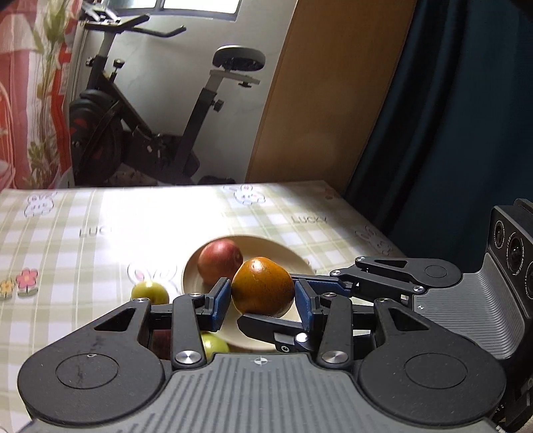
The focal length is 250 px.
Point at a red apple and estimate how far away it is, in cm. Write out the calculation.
Position in the image: (221, 257)
Endpoints: (197, 268), (241, 253)
Size in pixels = √((241 - 197)² + (268 - 253)²) = 46 px
True size ≈ 6.1 cm
Distance from the camera = focal length · true size / size in pixels = 250 · 6.1 / 46 = 33.2 cm
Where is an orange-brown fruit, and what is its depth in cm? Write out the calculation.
Position in the image: (262, 286)
Endpoints: (260, 314), (266, 258)
Size in pixels = √((266 - 260)² + (314 - 258)²) = 56 px
True size ≈ 3.5 cm
Distance from the camera = focal length · true size / size in pixels = 250 · 3.5 / 56 = 15.6 cm
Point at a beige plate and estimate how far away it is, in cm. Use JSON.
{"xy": [252, 247], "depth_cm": 40.0}
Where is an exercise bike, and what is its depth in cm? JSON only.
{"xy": [102, 145], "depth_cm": 99.4}
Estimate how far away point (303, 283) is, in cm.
14.0
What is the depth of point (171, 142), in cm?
101.1
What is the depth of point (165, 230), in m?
0.402
